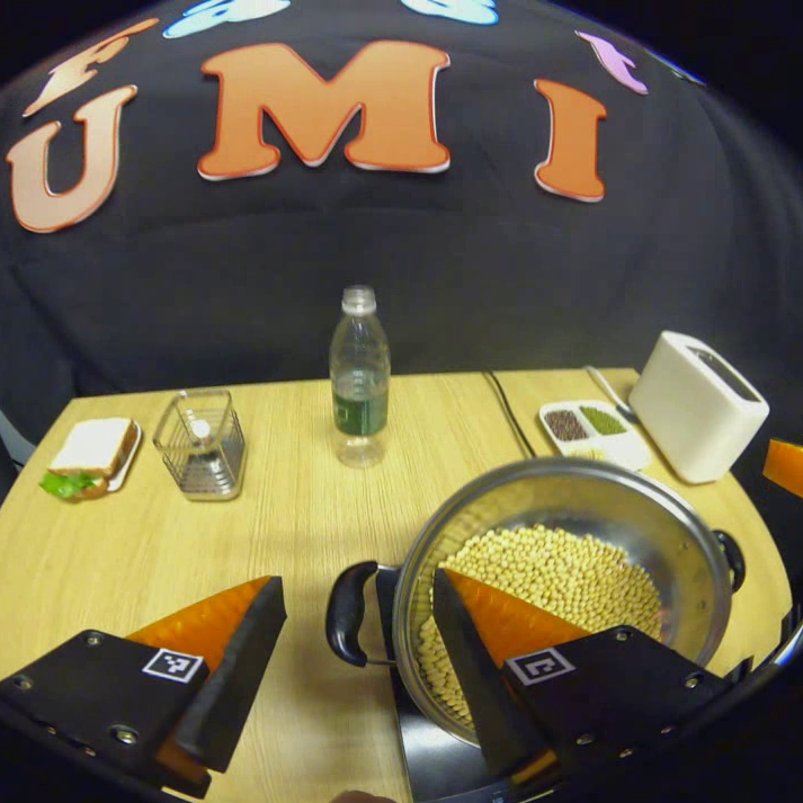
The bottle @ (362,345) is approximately 5.5 centimeters in width.
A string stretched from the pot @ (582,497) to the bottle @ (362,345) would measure 25.2 centimeters.
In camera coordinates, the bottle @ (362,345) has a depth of 32.3 centimeters.
